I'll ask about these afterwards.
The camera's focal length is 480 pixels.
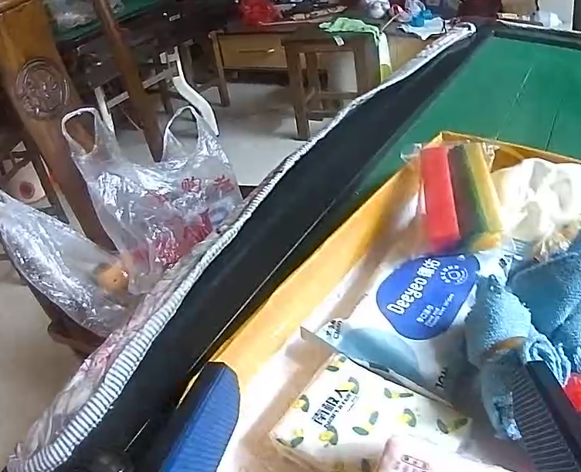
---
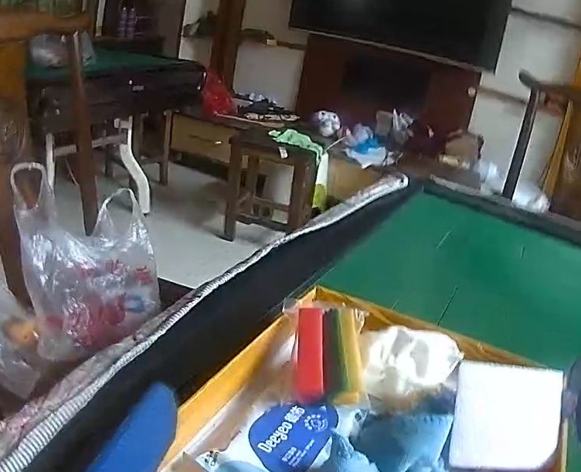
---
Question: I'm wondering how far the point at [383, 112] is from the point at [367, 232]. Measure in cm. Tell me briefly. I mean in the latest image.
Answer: My estimate is 220.8 cm.

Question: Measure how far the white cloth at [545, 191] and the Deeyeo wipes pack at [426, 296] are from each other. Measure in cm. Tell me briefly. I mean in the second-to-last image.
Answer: Roughly 10.6 cm.

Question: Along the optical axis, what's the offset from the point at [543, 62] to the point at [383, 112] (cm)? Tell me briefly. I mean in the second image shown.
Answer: It's 49.6 cm deeper.

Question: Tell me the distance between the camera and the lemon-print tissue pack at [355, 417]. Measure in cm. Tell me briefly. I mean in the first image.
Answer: Its depth is about 18.9 cm.

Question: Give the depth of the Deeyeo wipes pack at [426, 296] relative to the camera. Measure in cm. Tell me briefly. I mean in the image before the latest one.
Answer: 24.0 cm or so.

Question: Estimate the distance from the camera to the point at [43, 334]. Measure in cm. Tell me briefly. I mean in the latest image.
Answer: Around 65.3 cm.

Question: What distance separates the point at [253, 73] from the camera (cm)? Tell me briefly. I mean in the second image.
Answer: Looks like 303.4 cm.

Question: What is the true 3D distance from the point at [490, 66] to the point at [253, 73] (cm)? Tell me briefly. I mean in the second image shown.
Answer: I'd say 152.4 cm.

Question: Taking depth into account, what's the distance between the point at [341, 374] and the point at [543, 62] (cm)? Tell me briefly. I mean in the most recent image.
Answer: It's about 247.5 cm.

